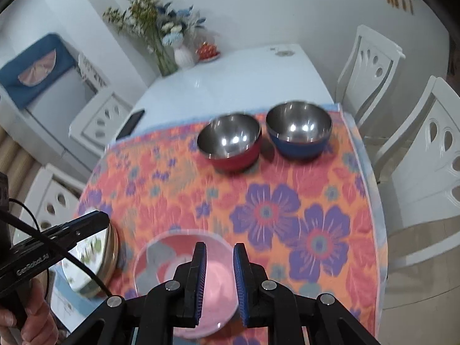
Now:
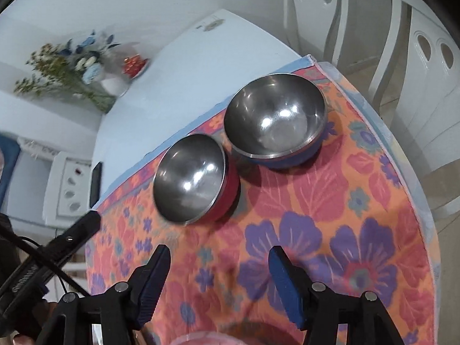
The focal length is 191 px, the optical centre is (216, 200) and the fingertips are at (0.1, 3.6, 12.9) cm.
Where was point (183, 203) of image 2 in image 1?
[216, 151]
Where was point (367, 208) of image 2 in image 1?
[336, 199]
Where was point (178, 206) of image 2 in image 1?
[213, 151]
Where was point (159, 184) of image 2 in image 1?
[206, 131]
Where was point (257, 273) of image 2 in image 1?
[247, 216]
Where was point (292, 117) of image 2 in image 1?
[308, 132]
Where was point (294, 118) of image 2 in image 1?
[309, 133]
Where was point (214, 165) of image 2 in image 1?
[248, 138]
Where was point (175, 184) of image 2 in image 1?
[218, 136]
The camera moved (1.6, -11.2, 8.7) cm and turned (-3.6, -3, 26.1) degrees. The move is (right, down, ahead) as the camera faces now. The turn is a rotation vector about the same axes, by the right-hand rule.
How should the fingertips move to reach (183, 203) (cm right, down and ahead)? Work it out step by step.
Same point in image 1: (216, 151)
Lens distortion: small
With the camera's turn undone = (216, 151) rotated by (3.6, 3, -26.1) degrees = (201, 141)
Parallax in y = 141 - 203 = -62 px
Pixels from centre = 141 - 200 = -59 px
Depth = (focal length · move down - pixels from centre · move ahead) / parallax = (191 · (-11.2) - (-59) · 8.7) / (-62) = (-2139.2 - (-513.3)) / (-62) = -1625.9 / (-62) = 26.2 cm
Right of the camera = (x - centre x) · depth / focal length = (183 - 216) · 26.2 / 191 = -4.5 cm
Down from the camera = (y - centre y) · depth / focal length = (203 - 200) · 26.2 / 191 = 0.4 cm
Offset = (right, down, depth) - fingertips = (-4.5, 0.4, 26.2) - (0.1, 3.6, 12.9) = (-4.6, -3.2, 13.3) cm
Between the fingers? no
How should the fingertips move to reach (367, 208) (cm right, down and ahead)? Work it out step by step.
Same point in image 1: (336, 199)
Lens distortion: too large to triangulate
Estimated depth ≈ 15.9 cm
Right of the camera ≈ 16.3 cm
Down from the camera ≈ 0.9 cm
Offset = (right, down, depth) - fingertips = (16.3, 0.9, 15.9) - (0.1, 3.6, 12.9) = (16.2, -2.7, 3.0) cm
Between the fingers? no
